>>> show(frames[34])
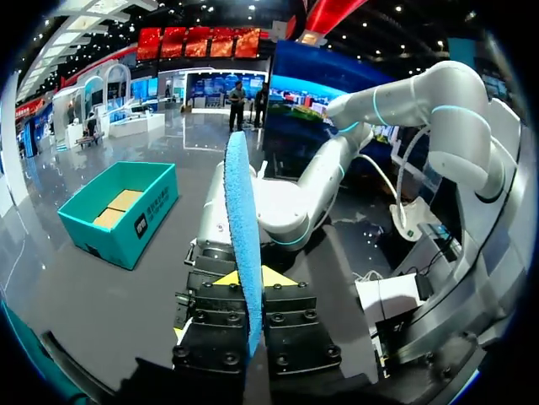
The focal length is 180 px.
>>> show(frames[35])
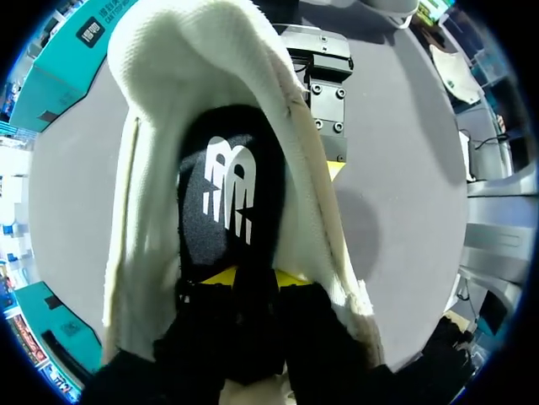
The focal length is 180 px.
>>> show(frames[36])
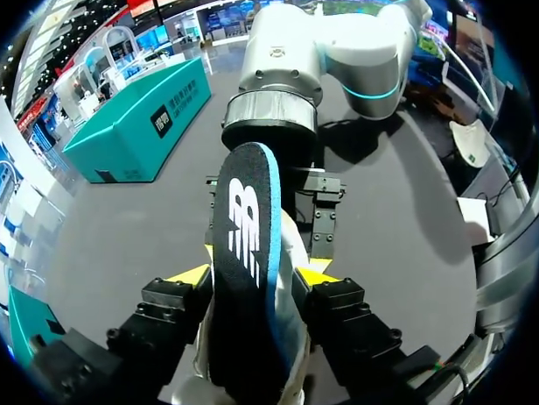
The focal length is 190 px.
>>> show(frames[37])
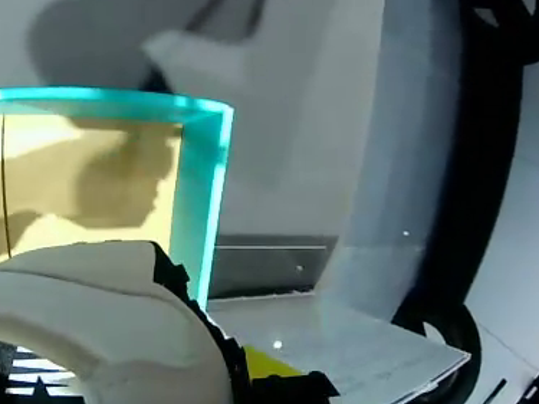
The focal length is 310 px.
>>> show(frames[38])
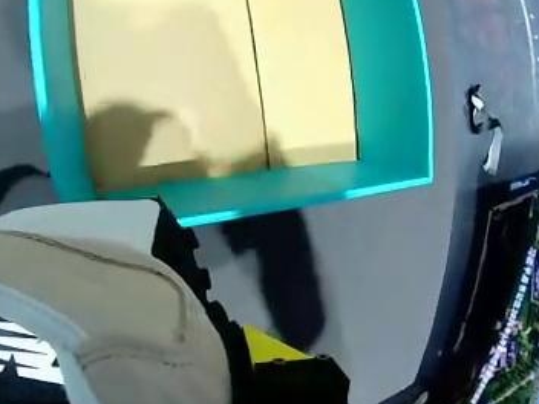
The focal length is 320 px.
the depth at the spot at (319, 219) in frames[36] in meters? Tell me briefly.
Around 0.16 metres.
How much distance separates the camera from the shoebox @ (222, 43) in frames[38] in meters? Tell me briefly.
Close to 0.35 metres.
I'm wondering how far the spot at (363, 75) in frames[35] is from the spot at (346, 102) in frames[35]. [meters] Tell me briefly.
Roughly 0.05 metres in a straight line.
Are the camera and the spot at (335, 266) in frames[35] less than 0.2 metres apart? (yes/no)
yes
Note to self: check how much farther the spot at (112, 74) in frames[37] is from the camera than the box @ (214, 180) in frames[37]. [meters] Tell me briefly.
My estimate is 0.05 metres.
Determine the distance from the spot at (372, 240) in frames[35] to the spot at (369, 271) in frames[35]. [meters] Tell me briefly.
0.03 metres or so.
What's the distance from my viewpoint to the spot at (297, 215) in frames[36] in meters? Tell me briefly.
About 0.25 metres.
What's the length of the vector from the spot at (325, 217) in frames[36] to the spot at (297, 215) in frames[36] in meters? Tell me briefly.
Around 0.09 metres, point to point.
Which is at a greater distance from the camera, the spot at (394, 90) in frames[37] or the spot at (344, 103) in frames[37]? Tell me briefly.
The spot at (394, 90) in frames[37] is more distant.
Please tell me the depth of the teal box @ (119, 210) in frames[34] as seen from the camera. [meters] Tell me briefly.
I'd say 0.51 metres.
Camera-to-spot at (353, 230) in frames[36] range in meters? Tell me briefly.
Around 0.23 metres.
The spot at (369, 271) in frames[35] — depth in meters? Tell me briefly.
I'd estimate 0.14 metres.
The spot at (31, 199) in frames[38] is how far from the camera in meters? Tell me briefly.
Roughly 0.30 metres from the viewpoint.
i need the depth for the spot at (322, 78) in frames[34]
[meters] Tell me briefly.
Depth: 1.52 metres.
